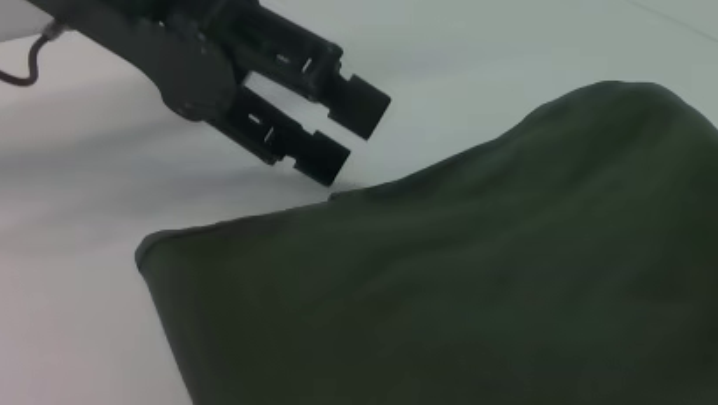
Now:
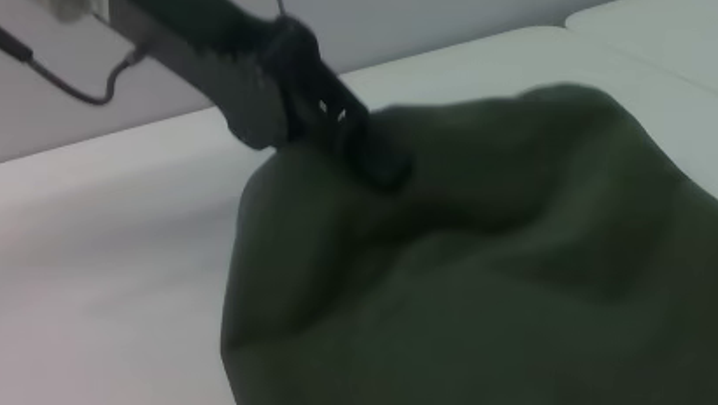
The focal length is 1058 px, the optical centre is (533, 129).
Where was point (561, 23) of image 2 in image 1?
out of view
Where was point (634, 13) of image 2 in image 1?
out of view
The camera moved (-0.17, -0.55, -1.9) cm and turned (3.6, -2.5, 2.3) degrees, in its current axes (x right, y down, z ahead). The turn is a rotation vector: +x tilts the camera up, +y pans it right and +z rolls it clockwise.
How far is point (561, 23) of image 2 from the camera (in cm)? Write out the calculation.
Match in image 1: out of view, so can't triangulate
Estimated depth ≈ 85.7 cm
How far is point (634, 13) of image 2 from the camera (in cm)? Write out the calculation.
Match in image 1: out of view, so can't triangulate
Estimated depth ≈ 82.4 cm
